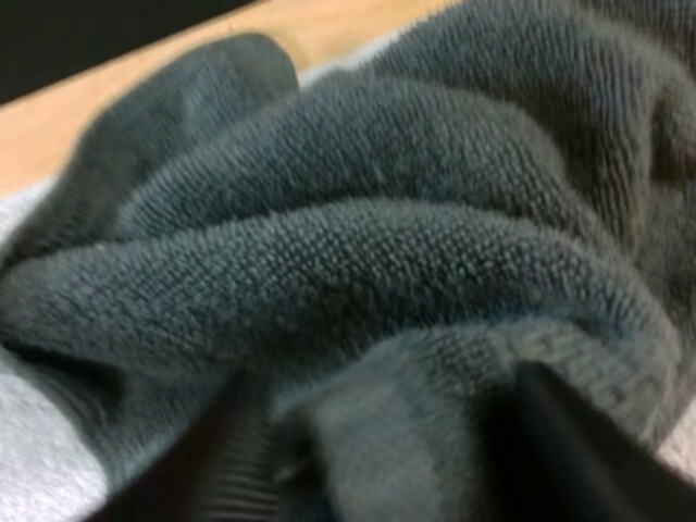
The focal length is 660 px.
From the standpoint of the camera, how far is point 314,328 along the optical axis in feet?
0.430

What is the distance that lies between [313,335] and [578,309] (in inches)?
1.99

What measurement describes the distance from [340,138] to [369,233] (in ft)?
0.089

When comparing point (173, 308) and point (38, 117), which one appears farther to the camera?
point (38, 117)

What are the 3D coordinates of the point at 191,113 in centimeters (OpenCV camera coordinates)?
(-4.8, -4.6, 19.6)

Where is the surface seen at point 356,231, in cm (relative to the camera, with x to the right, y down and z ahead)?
(0.0, -0.8, 12.7)

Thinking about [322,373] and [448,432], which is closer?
[448,432]

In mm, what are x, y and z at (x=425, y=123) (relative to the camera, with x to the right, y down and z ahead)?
(15, -31, 138)

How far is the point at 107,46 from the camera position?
0.801ft

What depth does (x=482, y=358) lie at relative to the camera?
116 millimetres

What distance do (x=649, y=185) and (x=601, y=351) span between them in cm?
5.4

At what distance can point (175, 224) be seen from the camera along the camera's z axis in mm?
148

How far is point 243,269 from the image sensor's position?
0.131m

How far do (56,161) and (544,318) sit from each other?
0.187 meters

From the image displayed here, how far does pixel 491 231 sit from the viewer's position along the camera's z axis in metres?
0.124

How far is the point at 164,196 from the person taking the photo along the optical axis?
151 millimetres

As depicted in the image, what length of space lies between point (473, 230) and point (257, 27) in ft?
0.466

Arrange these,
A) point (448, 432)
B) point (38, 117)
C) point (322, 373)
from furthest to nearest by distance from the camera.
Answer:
point (38, 117), point (322, 373), point (448, 432)

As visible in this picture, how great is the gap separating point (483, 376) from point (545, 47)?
0.265 feet

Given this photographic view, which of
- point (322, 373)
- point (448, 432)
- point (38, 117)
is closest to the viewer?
point (448, 432)

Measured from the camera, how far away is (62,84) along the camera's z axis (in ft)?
0.806

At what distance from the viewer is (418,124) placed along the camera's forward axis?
0.138 meters

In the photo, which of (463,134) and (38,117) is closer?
(463,134)
